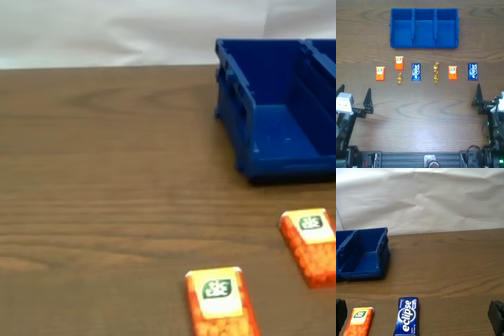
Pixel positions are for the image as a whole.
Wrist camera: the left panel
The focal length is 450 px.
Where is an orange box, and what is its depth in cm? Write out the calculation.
Position in the image: (220, 320)
Endpoints: (192, 324), (253, 314)
Size in the image = sqrt((253 - 192)**2 + (324 - 314)**2) = 62 px
Physical size ~ 3.9 cm
Distance from the camera = focal length * physical size / size in the image = 450 * 3.9 / 62 = 28.3 cm
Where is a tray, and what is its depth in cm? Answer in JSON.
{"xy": [299, 163], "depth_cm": 38.4}
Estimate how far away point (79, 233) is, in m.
0.35
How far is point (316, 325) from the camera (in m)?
0.28
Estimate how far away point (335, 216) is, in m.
0.37
